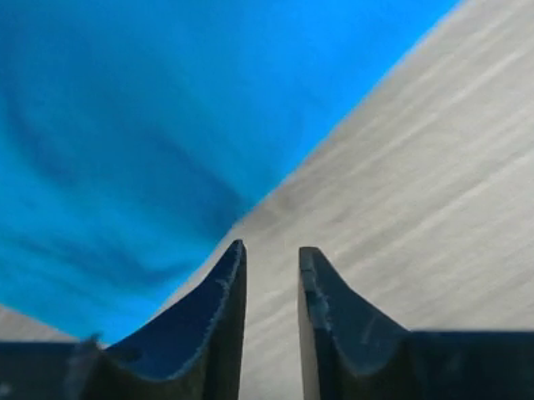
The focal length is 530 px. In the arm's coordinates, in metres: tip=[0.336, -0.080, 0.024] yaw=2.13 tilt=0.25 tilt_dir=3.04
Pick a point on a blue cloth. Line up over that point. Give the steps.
Blue cloth: pixel (106, 48)
Where the gripper would land: (269, 223)
Gap right in the image ≈ -0.035 m
Gap up in the image ≈ 0.059 m
Image right, in the arm's axes = (cos(yaw), sin(yaw)) = (cos(2.13), sin(2.13)) = (-0.531, 0.848)
Image up, in the arm's axes = (-sin(yaw), cos(yaw)) = (-0.848, -0.531)
Move = gap right × image right + gap up × image up = -0.035 × (-0.531, 0.848) + 0.059 × (-0.848, -0.531) = (-0.031, -0.061) m
Goal = tip + move = (0.336, -0.080) + (-0.031, -0.061) = (0.305, -0.141) m
Length of the move = √((-0.031)² + (-0.061)²) = 0.068 m
Lined up before the move (within 0.02 m)? 0.068 ≥ 0.02, so no
